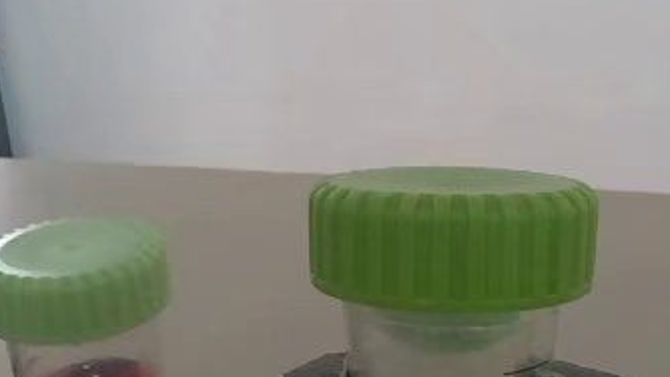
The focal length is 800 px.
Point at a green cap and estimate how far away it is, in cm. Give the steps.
Pixel: (406, 239)
Edge pixels: (311, 239), (594, 239)
Size in pixels = 594 - 311 = 283 px
Physical size: about 3.0 cm
Distance from the camera = focal length * physical size / size in pixels = 800 * 3.0 / 283 = 8.5 cm
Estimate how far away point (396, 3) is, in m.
0.819
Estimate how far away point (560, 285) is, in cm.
8.2
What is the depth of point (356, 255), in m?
0.082
